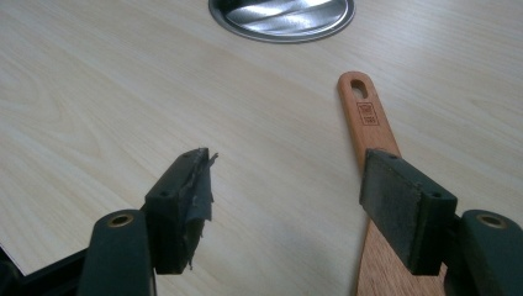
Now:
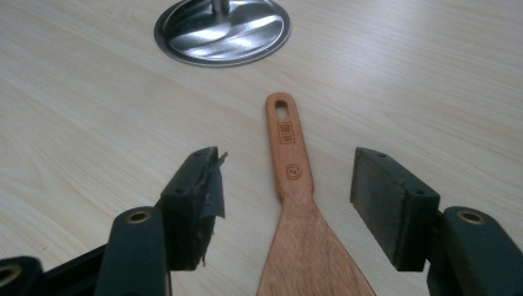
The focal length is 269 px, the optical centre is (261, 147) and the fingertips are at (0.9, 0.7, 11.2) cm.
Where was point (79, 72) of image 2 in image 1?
[132, 40]
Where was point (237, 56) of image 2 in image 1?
[300, 32]
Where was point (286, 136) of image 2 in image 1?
[369, 117]
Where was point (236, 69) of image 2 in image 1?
[300, 46]
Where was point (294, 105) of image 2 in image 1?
[372, 86]
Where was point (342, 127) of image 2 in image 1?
[425, 113]
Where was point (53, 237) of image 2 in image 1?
[110, 206]
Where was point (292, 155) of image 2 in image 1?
[378, 138]
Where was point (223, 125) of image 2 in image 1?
[293, 102]
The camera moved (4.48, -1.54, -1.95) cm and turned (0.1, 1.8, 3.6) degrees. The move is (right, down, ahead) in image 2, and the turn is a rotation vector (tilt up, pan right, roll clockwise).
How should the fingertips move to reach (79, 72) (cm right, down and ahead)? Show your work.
Match in image 1: (132, 40)
Lens distortion: small
Corrected for the turn = (132, 40) rotated by (-0.1, -1.8, -3.6) degrees = (115, 48)
Disparity in x = 115 - 79 = 36 px
Pixels from centre = 115 - 261 = -146 px
Depth = (focal length × move right - pixels from centre × move ahead) / disparity = (269 × 4.48 - (-146) × (-1.95)) / 36 = (1205.12 - 284.7) / 36 = 920.42 / 36 = 25.6 cm
Right of the camera ≈ -17.4 cm
Down from the camera ≈ -7.3 cm
Offset = (right, down, depth) - fingertips = (-17.4, -7.3, 25.6) - (0.9, 0.7, 11.2) = (-18.3, -8.0, 14.4) cm
If I closed now, would that point be between the fingertips? no
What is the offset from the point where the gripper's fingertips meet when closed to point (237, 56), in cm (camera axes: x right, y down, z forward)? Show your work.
Match in image 1: (300, 32)
Lens distortion: small
Corrected for the turn = (300, 32) rotated by (-0.1, -1.8, -3.6) degrees = (284, 31)
Disparity in x = 284 - 237 = 47 px
Pixels from centre = 284 - 261 = 23 px
Depth = (focal length × move right - pixels from centre × move ahead) / disparity = (269 × 4.48 - 23 × (-1.95)) / 47 = (1205.12 - (-44.85)) / 47 = 1249.97 / 47 = 26.6 cm
Right of the camera = (x - centre x) × depth / focal length = (237 - 261) × 26.6 / 269 = -2.4 cm
Down from the camera = (y - centre y) × depth / focal length = (56 - 147) × 26.6 / 269 = -9.0 cm
Offset = (right, down, depth) - fingertips = (-2.4, -9.0, 26.6) - (0.9, 0.7, 11.2) = (-3.3, -9.7, 15.4) cm
If I closed now, would that point be between the fingertips? no
